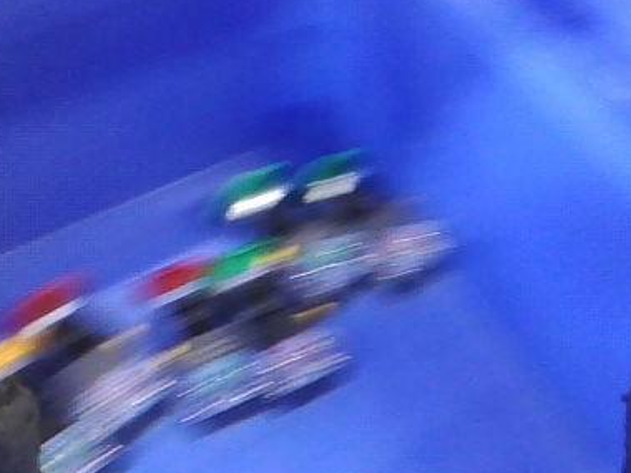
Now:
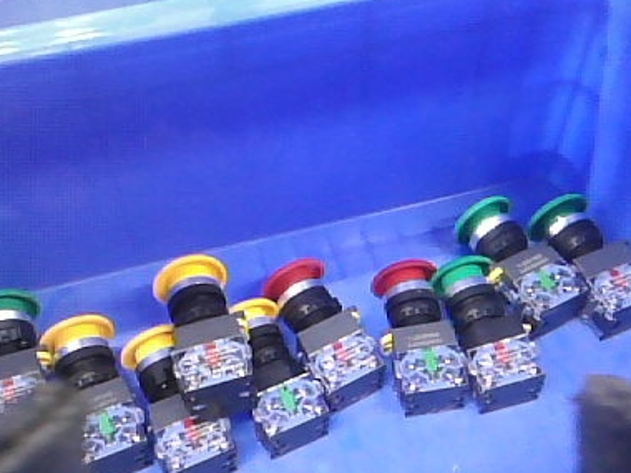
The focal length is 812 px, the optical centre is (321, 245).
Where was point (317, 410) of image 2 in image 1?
[97, 463]
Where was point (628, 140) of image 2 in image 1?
[392, 87]
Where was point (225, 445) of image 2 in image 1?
out of view
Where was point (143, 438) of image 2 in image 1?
out of view
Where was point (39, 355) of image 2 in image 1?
out of view
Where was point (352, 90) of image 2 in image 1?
[67, 78]
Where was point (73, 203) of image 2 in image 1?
out of view
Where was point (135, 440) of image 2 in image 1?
out of view
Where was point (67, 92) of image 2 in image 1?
out of view
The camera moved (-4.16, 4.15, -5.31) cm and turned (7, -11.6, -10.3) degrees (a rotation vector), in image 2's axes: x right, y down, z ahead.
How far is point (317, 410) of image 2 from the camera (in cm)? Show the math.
Same point in image 1: (97, 463)
Lens distortion: small
With the camera's turn undone = (97, 463) rotated by (-7, 11.6, 10.3) degrees = (217, 533)
Disparity in y = 533 - 410 = 123 px
Pixels from centre = 533 - 245 = 288 px
Depth = (focal length * move down - pixels from centre * move ahead) / disparity = (812 * 4.15 - 288 * (-5.31)) / 123 = (3369.8 - (-1529.28)) / 123 = 4899.08 / 123 = 39.8 cm
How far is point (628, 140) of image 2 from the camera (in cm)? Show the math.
Same point in image 1: (392, 87)
Lens distortion: small
With the camera's turn undone = (392, 87) rotated by (-7, 11.6, 10.3) degrees = (579, 214)
Disparity in y = 214 - 140 = 74 px
Pixels from centre = 214 - 245 = -31 px
Depth = (focal length * move down - pixels from centre * move ahead) / disparity = (812 * 4.15 - (-31) * (-5.31)) / 74 = (3369.8 - 164.61) / 74 = 3205.19 / 74 = 43.3 cm
